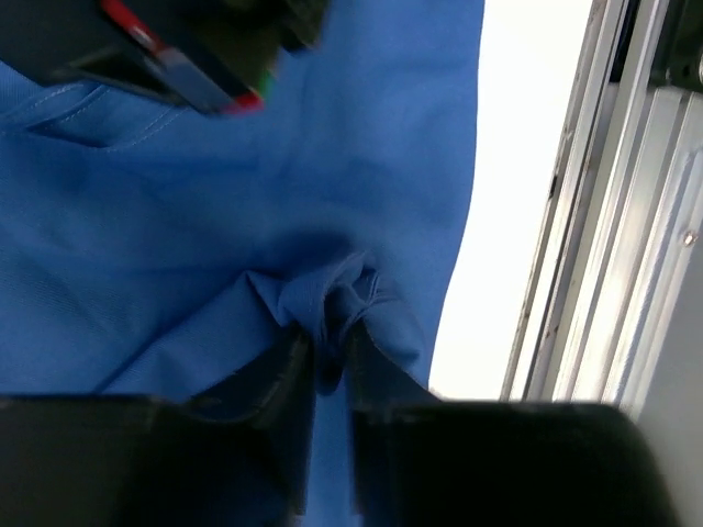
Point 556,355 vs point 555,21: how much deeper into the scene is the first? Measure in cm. 7.0 centimetres
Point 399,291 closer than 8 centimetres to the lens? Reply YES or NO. NO
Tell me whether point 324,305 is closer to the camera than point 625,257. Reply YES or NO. YES
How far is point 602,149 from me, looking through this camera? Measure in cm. 24.8 centimetres
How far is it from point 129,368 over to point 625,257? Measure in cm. 27.8 centimetres
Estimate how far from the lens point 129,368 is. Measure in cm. 14.5 centimetres
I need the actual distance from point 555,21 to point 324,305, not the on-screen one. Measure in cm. 17.8 centimetres
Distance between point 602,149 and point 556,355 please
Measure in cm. 12.8 centimetres
